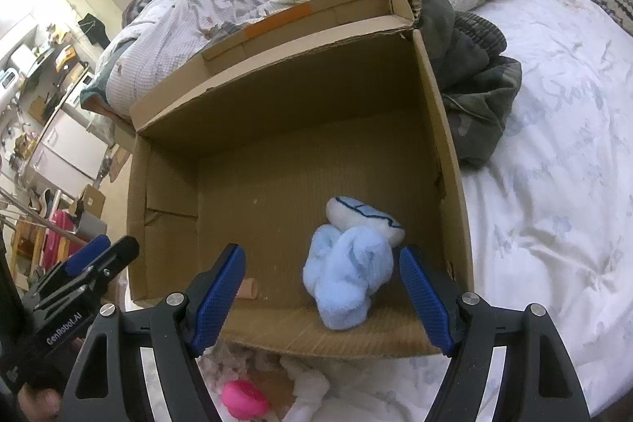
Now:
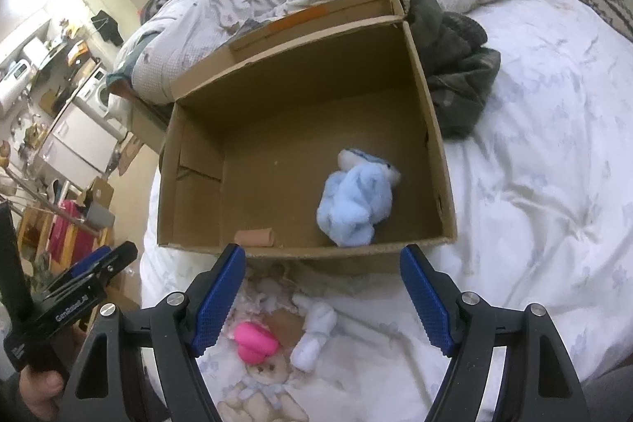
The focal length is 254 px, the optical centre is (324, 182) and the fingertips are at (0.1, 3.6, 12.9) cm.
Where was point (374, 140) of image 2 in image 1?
[371, 179]
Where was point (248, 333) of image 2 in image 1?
[236, 394]
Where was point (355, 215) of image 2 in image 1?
[347, 300]
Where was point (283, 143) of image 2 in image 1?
[263, 176]
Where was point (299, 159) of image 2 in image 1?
[282, 198]
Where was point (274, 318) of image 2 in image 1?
[262, 378]
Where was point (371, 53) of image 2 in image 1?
[370, 71]
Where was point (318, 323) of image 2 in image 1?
[308, 392]
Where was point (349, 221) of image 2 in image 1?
[340, 309]
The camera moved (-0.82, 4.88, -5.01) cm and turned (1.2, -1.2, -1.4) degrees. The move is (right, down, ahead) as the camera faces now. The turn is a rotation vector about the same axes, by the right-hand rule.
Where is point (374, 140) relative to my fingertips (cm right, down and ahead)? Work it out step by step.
Same point in image 1: (371, 179)
Lens distortion: small
With the camera's turn undone = (371, 179) rotated by (-1.2, 1.2, 1.4) degrees = (377, 186)
Parallax in y = 186 - 140 = 46 px
Pixels from centre = 186 - 182 = 4 px
Depth = (focal length · move down - pixels from centre · move ahead) / parallax = (254 · 4.88 - 4 · (-5.01)) / 46 = (1239.52 - (-20.04)) / 46 = 1259.56 / 46 = 27.4 cm
Right of the camera = (x - centre x) · depth / focal length = (374 - 324) · 27.4 / 254 = 5.4 cm
Down from the camera = (y - centre y) · depth / focal length = (140 - 182) · 27.4 / 254 = -4.5 cm
From the fingertips = (right, down, depth) - fingertips = (5.4, -4.5, 27.4) - (0.1, 3.6, 12.9) = (5.3, -8.1, 14.5) cm
Would closing now pinch that exact spot? no
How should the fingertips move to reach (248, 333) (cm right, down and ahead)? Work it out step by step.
Same point in image 1: (236, 394)
Lens distortion: too large to triangulate
Depth by eye ≈ 20.0 cm
Right of the camera ≈ -7.1 cm
Down from the camera ≈ 14.2 cm
From the fingertips = (right, down, depth) - fingertips = (-7.1, 14.2, 20.0) - (0.1, 3.6, 12.9) = (-7.2, 10.6, 7.1) cm
Would closing now pinch that exact spot? no
